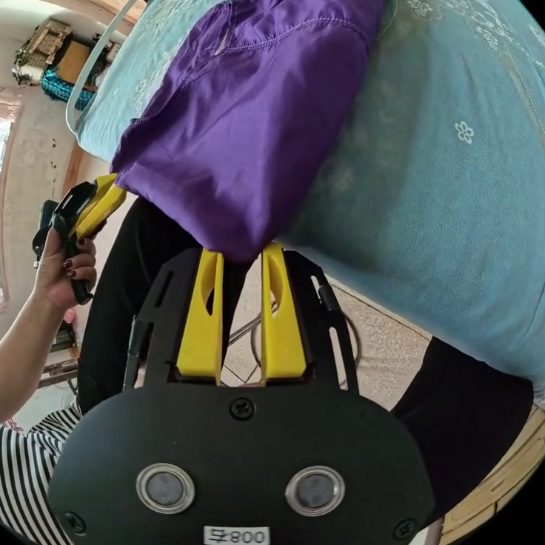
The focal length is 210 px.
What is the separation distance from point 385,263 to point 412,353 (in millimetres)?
791

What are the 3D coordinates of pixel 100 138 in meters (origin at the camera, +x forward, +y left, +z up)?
(0.379, 0.490, 0.380)

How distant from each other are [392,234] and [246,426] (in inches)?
7.89

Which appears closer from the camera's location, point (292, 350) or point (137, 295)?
point (292, 350)

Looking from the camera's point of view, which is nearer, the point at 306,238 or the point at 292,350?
the point at 292,350

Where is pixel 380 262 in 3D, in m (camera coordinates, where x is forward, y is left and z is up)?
(0.198, -0.110, 0.008)

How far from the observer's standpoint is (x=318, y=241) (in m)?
0.216

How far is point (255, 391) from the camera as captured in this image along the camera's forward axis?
52mm

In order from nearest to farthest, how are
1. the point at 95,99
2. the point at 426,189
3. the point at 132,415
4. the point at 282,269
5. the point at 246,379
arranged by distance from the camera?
the point at 132,415 → the point at 282,269 → the point at 426,189 → the point at 95,99 → the point at 246,379

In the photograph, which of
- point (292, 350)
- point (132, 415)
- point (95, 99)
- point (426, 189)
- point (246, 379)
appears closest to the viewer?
point (132, 415)

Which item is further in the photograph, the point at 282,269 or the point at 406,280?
the point at 406,280

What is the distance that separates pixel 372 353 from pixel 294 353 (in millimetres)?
887

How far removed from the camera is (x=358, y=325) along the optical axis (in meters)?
0.805

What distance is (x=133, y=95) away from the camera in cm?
30.4

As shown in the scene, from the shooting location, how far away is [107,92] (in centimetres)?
35.3

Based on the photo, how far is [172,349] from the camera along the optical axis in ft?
0.208

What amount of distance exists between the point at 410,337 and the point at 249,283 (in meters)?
0.751

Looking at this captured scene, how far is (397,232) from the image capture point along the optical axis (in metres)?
0.182

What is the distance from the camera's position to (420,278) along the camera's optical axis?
18.3 centimetres

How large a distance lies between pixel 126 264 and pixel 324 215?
0.227 m

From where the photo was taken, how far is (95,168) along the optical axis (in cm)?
163.1

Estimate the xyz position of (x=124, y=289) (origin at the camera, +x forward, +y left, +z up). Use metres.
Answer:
(0.194, 0.165, -0.023)

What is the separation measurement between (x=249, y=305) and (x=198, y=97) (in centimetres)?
89.9
